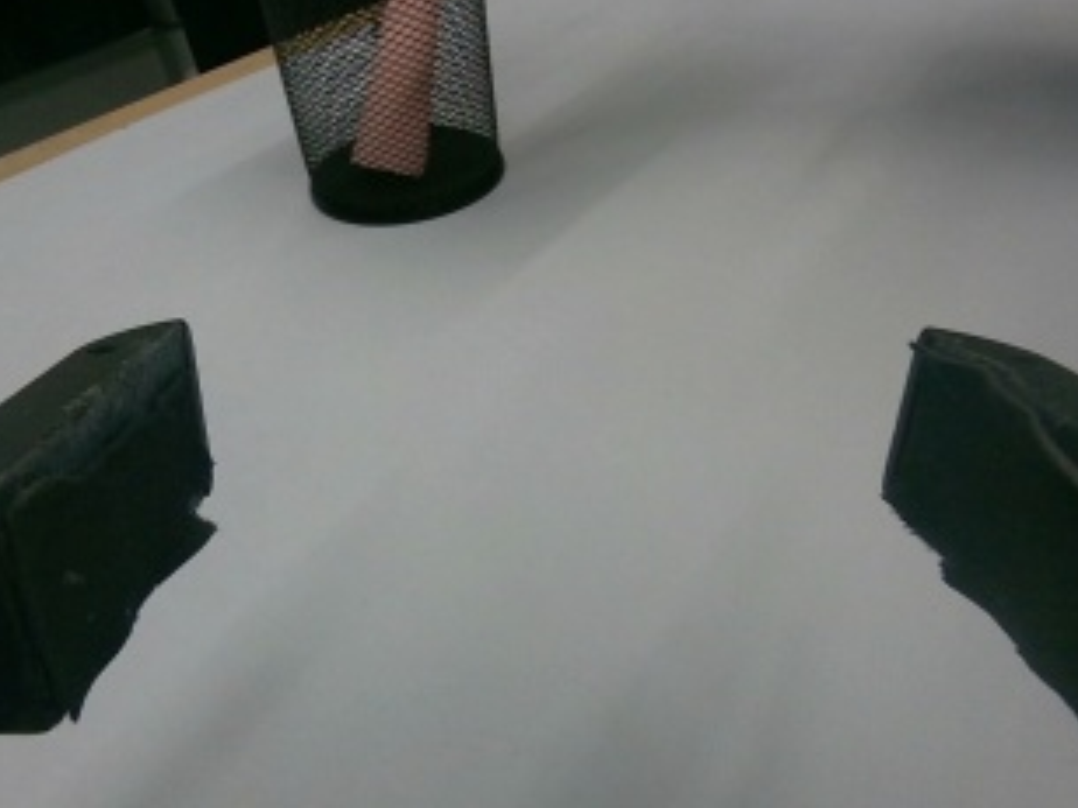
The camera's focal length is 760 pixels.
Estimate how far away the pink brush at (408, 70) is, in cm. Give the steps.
Real size ~ 2.0 cm
Opposite edges: (375, 65), (430, 74)
Size in the image = sqrt((430 - 375)**2 + (74 - 65)**2) = 56 px
Depth = focal length * real size / size in the image = 760 * 2.0 / 56 = 27.1 cm
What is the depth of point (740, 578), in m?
0.163
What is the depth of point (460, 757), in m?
0.140
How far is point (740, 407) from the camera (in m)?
0.203
